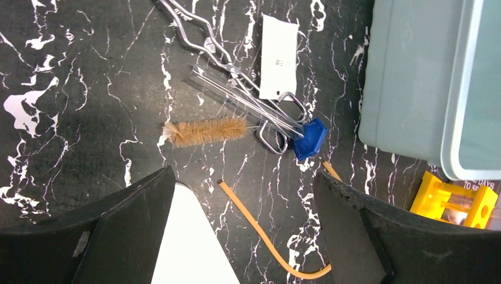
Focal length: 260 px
so is the brush at (x=192, y=133) left of the tool tip or what
Yes or no?
yes

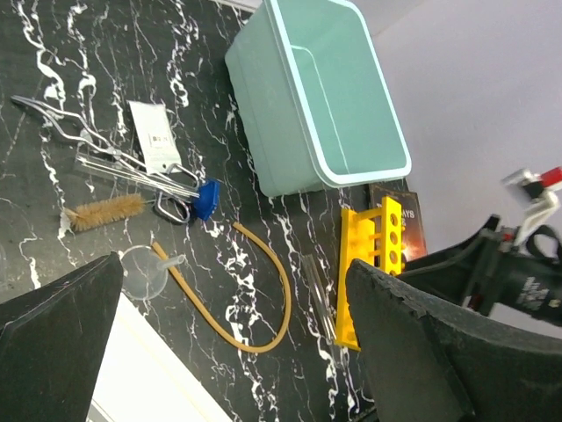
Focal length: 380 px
so is the brush at (x=94, y=214) left of the tool tip or what
Yes or no?
yes

